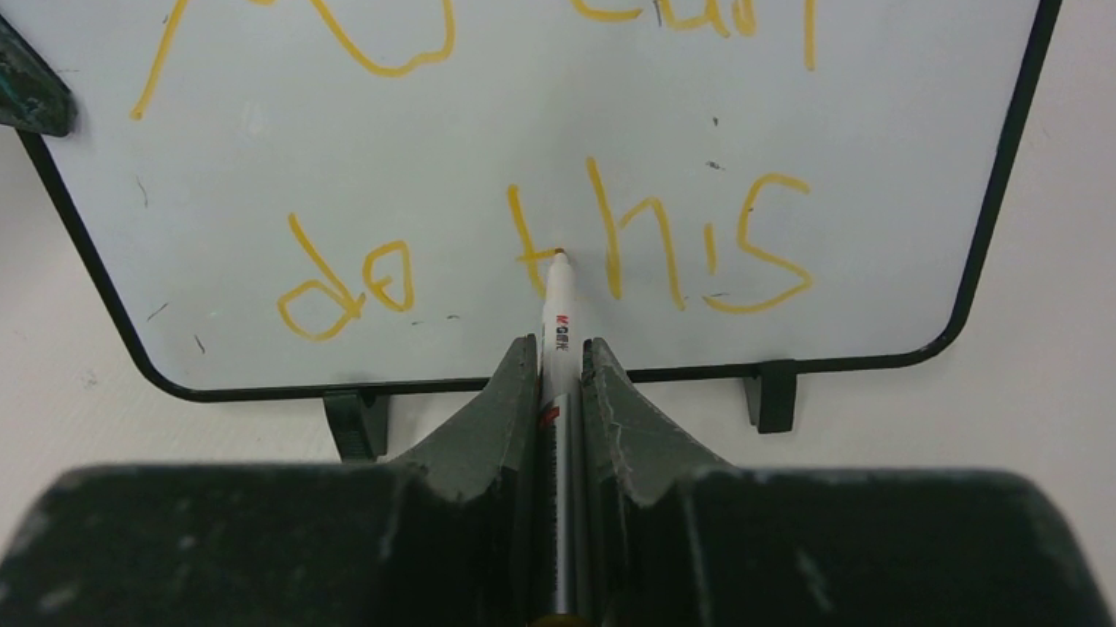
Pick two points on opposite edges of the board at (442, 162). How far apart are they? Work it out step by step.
Real span ≈ 29.6 cm
Edges: (37, 162), (1010, 162)
Span in the image = 1010 − 37 = 973 px
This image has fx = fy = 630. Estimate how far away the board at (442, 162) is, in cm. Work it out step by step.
Depth = focal length × real span ÷ span in the image = 630 × 29.6 ÷ 973 = 19.2 cm
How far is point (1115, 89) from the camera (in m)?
0.32
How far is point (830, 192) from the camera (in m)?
0.20
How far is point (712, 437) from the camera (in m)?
0.25
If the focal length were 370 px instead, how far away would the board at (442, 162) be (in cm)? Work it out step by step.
Depth = focal length × real span ÷ span in the image = 370 × 29.6 ÷ 973 = 11.3 cm
